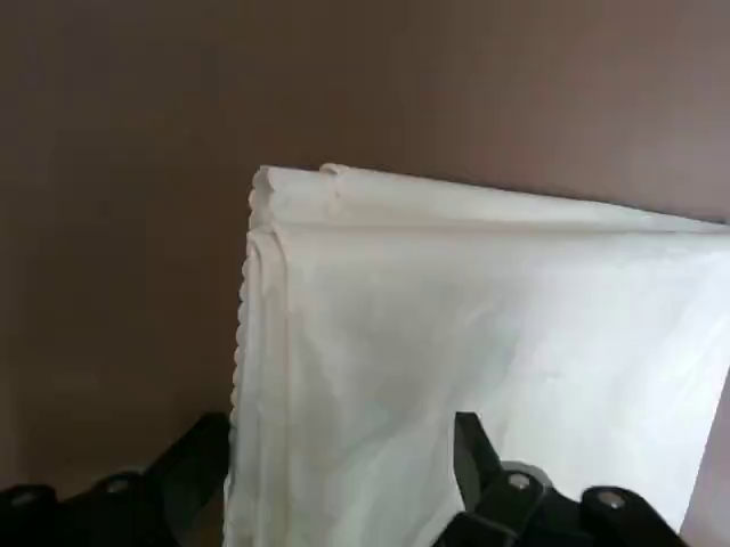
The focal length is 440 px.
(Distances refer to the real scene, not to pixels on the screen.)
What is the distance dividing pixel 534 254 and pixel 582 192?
5.2 centimetres

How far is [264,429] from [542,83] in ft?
0.558

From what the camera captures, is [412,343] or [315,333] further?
[412,343]

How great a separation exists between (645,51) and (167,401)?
0.254 meters

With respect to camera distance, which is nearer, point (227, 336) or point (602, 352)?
point (227, 336)

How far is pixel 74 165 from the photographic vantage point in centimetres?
10.7

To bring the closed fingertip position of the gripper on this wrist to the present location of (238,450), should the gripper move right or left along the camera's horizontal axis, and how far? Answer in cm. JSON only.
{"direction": "left", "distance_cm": 3.3}

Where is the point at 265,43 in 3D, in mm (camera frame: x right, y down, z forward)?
(-28, -66, 123)

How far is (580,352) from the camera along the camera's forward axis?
0.213 meters

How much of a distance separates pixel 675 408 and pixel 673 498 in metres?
0.085

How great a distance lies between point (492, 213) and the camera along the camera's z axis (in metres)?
0.173

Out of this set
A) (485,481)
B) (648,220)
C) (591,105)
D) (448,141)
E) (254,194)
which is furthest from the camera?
(648,220)

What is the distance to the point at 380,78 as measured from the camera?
0.143 meters

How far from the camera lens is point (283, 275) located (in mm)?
133

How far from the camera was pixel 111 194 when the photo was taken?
0.112m

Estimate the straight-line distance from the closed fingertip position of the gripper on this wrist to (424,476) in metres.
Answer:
0.050

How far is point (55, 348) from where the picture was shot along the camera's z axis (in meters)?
0.113

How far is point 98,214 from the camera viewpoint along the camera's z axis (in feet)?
0.366

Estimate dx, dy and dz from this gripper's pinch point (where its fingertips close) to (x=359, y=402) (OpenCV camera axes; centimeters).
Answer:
(0.6, -0.7, 0.0)

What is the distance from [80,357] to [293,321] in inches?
2.27

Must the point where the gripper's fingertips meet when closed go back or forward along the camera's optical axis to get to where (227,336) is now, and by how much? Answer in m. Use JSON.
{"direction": "back", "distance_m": 0.021}

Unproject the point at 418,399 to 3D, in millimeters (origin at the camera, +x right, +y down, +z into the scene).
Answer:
(20, 46, 170)

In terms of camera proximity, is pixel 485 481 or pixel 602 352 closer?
pixel 485 481

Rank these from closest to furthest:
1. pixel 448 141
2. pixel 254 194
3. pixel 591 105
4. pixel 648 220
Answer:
pixel 254 194
pixel 448 141
pixel 591 105
pixel 648 220

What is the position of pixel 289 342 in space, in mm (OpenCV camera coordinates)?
(-24, 20, 138)

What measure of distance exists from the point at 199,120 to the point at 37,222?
0.047m

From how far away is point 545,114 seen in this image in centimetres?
18.5
